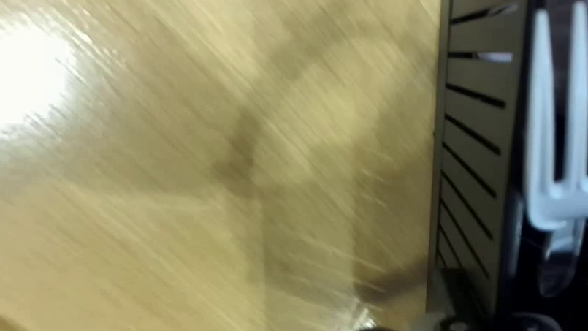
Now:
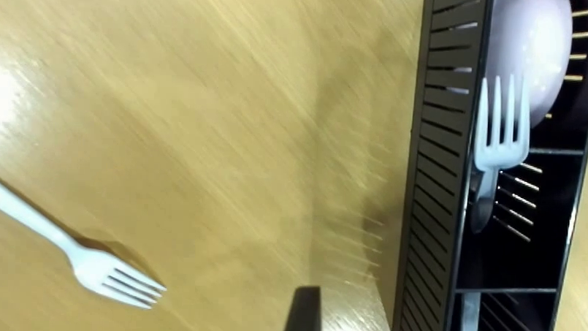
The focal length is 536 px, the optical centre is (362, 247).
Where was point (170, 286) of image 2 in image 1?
out of view
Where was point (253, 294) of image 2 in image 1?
out of view
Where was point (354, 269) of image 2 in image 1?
out of view
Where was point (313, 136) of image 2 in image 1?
[269, 143]
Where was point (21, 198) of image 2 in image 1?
out of view
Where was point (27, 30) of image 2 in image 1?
out of view
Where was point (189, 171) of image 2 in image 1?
[78, 205]
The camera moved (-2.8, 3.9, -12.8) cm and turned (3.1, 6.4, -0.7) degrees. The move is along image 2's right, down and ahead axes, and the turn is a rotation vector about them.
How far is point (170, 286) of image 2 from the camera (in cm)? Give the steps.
Match in image 1: out of view, so can't triangulate
Estimated depth ≈ 34.6 cm
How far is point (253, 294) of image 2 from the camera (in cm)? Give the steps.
Match in image 1: out of view, so can't triangulate
Estimated depth ≈ 35.9 cm
